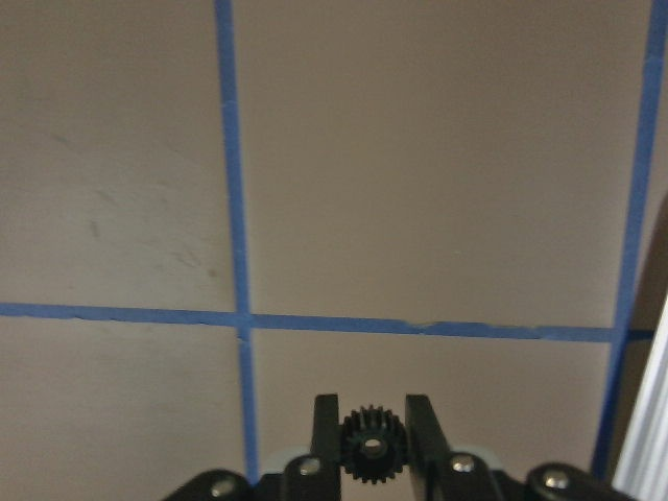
(1) What's the distance from my viewpoint to the spot at pixel (542, 143)? Roughly is fine.
Solution: I'd estimate 28 cm.
(2) how far between the spot at pixel (546, 192) and the spot at pixel (172, 464)
Roughly is fine.
Solution: 32 cm
(3) Check whether the distance from the camera to the spot at pixel (72, 330) is below 65 cm.
Solution: yep
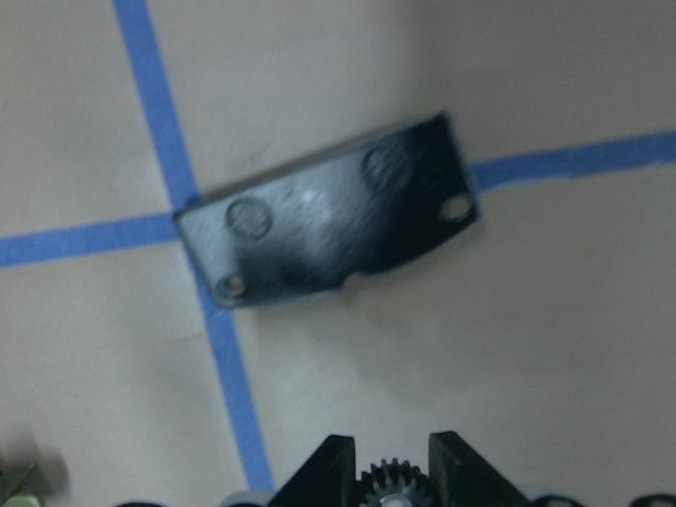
(4) What's the distance from my viewpoint to the spot at pixel (519, 448)? Roughly is fine.
Solution: I'd estimate 20 cm.
(5) how far between the spot at pixel (519, 448) and the spot at pixel (296, 140)
Roughly is fine.
Solution: 13 cm
(6) Check whether the distance from the camera to the spot at pixel (418, 478) is below 30 cm.
Solution: yep
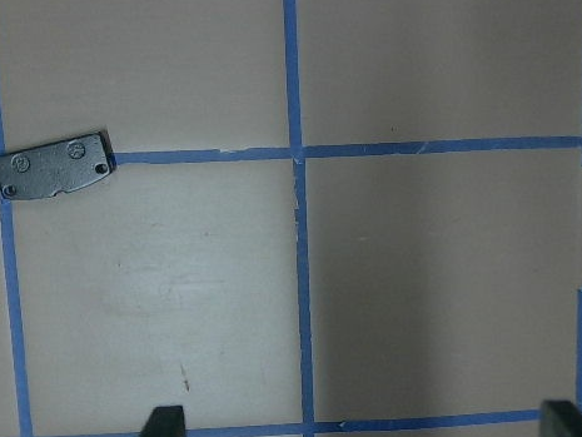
(7) What's the distance from my viewpoint to the spot at pixel (313, 122)? Roughly is fine.
Solution: I'd estimate 47 cm.
(8) how far between the spot at pixel (108, 347) and the spot at pixel (518, 408)
Roughly is fine.
Solution: 36 cm
(9) Check whether the distance from the camera to the spot at pixel (108, 347) is below 70 cm.
Solution: yep
